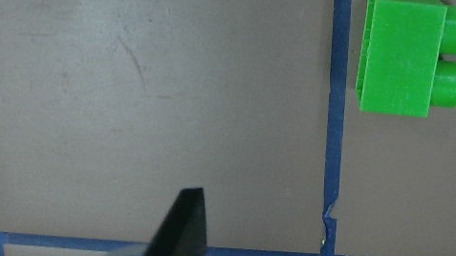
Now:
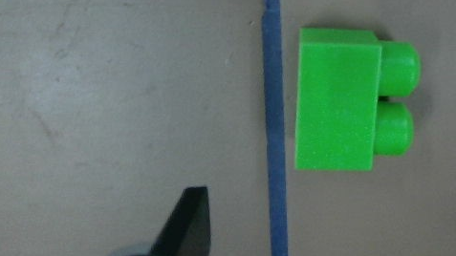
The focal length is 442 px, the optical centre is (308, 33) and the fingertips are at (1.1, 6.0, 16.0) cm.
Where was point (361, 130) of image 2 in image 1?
[421, 81]
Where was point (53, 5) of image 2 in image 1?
out of view
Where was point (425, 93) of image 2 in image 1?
out of view
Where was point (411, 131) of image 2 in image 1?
out of view
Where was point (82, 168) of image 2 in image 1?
[164, 100]
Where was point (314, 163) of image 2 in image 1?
[376, 107]
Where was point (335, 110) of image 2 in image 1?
[400, 61]
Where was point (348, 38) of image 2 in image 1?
[415, 0]
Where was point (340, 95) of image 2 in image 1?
[406, 48]
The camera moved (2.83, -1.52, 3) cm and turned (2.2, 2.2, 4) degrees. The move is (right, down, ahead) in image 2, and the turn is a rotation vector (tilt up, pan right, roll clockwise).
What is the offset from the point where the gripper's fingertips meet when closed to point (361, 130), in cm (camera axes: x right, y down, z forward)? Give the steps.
Same point in image 1: (421, 81)
Lens distortion: small
Without the rotation = (421, 81) rotated by (-2.2, -2.2, -4) degrees = (407, 90)
Shift in x = 407 - 361 = 46 px
Pixels from centre = 407 - 308 = 99 px
Depth = (focal length * move right - pixels from centre * move ahead) / shift = (442 * 2.83 - 99 * 3) / 46 = (1250.86 - 297) / 46 = 953.86 / 46 = 20.7 cm
Right of the camera = (x - centre x) * depth / focal length = (361 - 308) * 20.7 / 442 = 2.5 cm
Down from the camera = (y - centre y) * depth / focal length = (130 - 33) * 20.7 / 442 = 4.5 cm
Offset = (right, down, depth) - fingertips = (2.5, 4.5, 20.7) - (1.1, 6.0, 16.0) = (1.4, -1.5, 4.7) cm
Is that point where the fingertips would close? no
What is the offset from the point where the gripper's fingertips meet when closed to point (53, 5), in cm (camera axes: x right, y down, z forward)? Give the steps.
Same point in image 1: out of view, so can't triangulate
Depth ≈ 22.9 cm
Right of the camera = (x - centre x) * depth / focal length = (53 - 308) * 22.9 / 442 = -13.2 cm
Down from the camera = (y - centre y) * depth / focal length = (5 - 33) * 22.9 / 442 = -1.5 cm
Offset = (right, down, depth) - fingertips = (-13.2, -1.5, 22.9) - (1.1, 6.0, 16.0) = (-14.3, -7.5, 6.9) cm
Is that point where the fingertips would close? no
